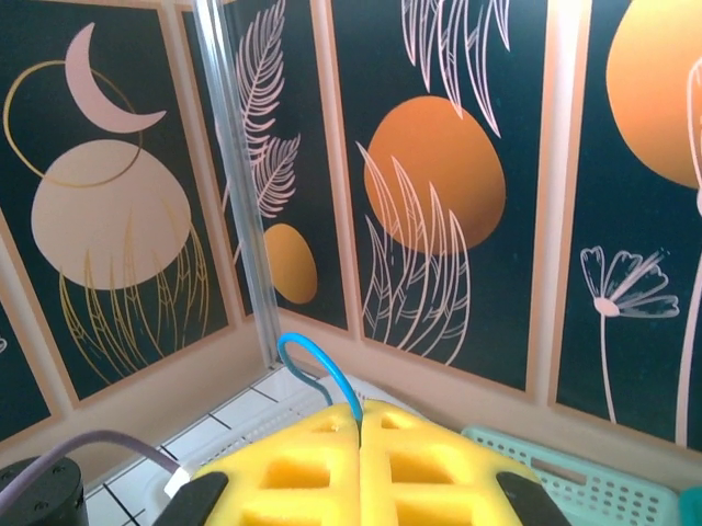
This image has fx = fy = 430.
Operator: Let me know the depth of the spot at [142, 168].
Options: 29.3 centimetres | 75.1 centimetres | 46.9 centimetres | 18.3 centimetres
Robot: 75.1 centimetres
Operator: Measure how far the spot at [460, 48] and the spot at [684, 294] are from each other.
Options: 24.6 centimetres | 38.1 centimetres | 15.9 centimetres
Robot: 38.1 centimetres
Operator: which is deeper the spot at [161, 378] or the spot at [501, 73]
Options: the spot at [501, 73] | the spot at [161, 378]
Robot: the spot at [161, 378]
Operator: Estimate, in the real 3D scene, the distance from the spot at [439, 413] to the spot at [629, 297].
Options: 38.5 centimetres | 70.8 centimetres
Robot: 38.5 centimetres
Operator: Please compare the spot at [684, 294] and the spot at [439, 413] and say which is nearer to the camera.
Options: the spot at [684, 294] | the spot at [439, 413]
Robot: the spot at [684, 294]
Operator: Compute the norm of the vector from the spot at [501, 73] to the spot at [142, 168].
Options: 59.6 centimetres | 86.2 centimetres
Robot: 59.6 centimetres
